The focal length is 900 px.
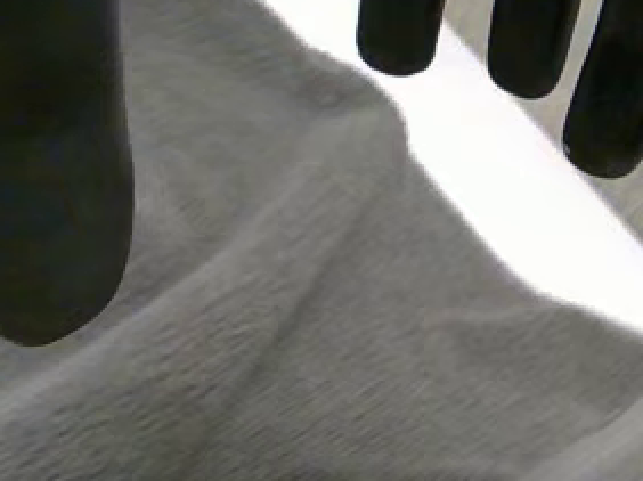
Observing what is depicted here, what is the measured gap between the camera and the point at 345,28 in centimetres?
71.1

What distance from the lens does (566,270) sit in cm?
57.8

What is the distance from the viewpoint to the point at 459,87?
73.5cm

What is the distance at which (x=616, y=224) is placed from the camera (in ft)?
2.260

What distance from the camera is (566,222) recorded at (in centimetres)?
63.9

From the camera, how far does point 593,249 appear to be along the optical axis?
0.627 m

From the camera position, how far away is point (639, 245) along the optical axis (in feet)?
2.226

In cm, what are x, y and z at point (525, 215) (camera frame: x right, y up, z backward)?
(14.2, 1.7, -61.4)

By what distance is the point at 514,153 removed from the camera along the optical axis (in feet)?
2.253

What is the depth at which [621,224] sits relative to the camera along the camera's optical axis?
69.5cm
